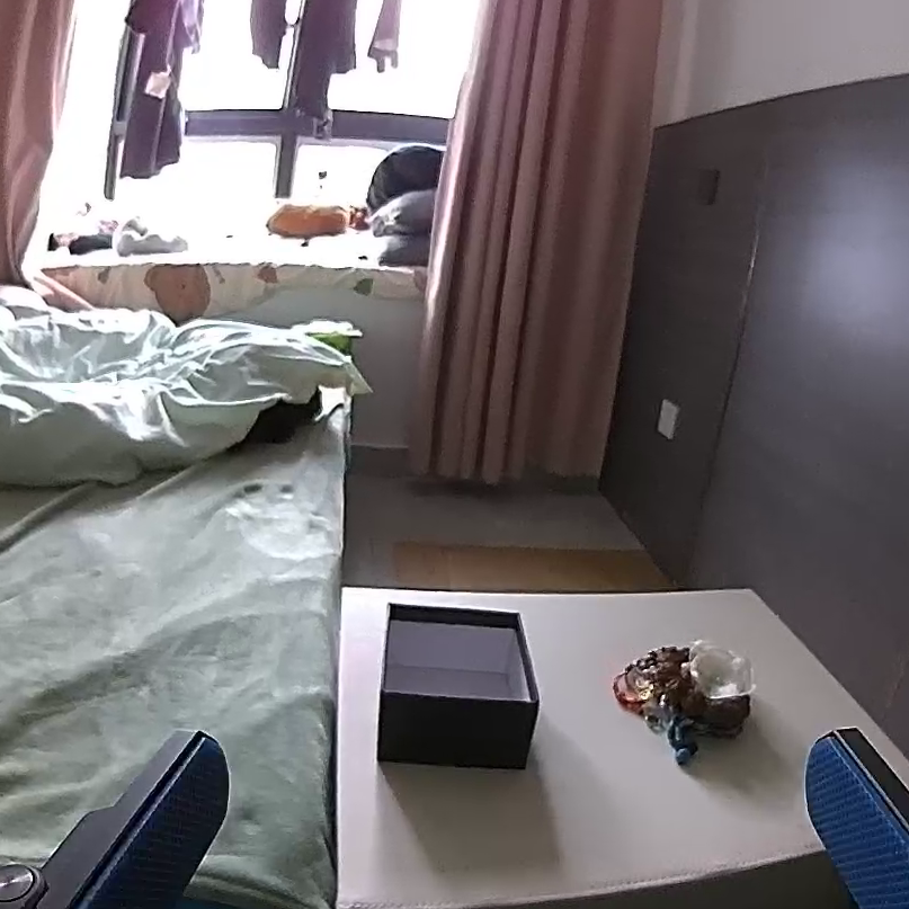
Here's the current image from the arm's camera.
Set the gripper width for the small black box: how wide is it, in mm? Number only.
103
Distance, the green sheet @ (x=97, y=620) to the small black box @ (x=460, y=691), in mm? Number only.
333
Given the green sheet @ (x=97, y=620) and the small black box, return the one farther from the camera.
green sheet
